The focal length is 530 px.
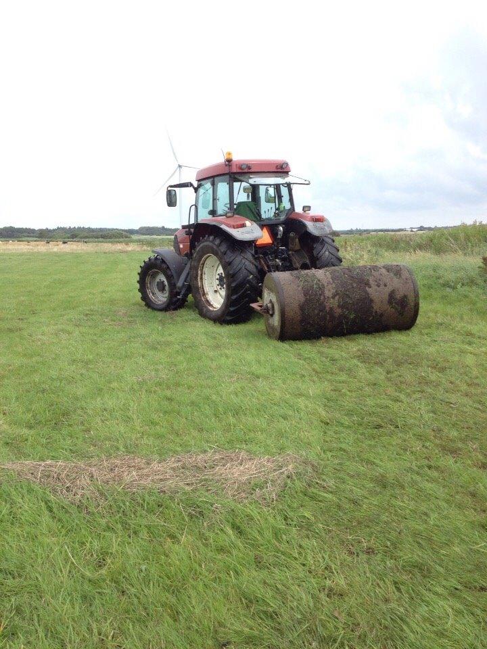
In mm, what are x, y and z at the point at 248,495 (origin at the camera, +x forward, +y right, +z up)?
(2645, 26, -859)

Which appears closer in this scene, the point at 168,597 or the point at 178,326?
the point at 168,597

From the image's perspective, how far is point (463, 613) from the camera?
1896 mm

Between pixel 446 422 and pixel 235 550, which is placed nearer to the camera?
pixel 235 550

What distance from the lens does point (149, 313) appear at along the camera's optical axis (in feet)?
28.9

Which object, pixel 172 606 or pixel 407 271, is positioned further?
pixel 407 271

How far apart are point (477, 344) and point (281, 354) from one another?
2258 millimetres

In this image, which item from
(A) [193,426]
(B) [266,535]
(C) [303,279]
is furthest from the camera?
(C) [303,279]

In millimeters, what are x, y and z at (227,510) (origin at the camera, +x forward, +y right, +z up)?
(2518, -76, -889)

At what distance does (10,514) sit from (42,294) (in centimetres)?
985

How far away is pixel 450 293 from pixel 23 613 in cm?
830

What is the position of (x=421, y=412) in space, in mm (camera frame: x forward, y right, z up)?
(3783, 1277, -635)

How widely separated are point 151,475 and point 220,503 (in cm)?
46

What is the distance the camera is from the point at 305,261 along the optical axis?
7910 mm

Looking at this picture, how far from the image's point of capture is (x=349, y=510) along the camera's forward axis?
2521 mm

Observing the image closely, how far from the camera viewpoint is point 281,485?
8.90ft

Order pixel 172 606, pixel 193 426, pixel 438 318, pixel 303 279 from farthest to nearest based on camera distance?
1. pixel 438 318
2. pixel 303 279
3. pixel 193 426
4. pixel 172 606

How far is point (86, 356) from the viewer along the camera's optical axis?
5645 millimetres

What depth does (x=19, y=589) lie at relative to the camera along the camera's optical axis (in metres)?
2.06

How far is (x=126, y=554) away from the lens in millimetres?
2230

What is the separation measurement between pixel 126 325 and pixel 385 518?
5.79 meters

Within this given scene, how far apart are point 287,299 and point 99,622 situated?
4.31 meters

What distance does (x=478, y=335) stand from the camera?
630 cm
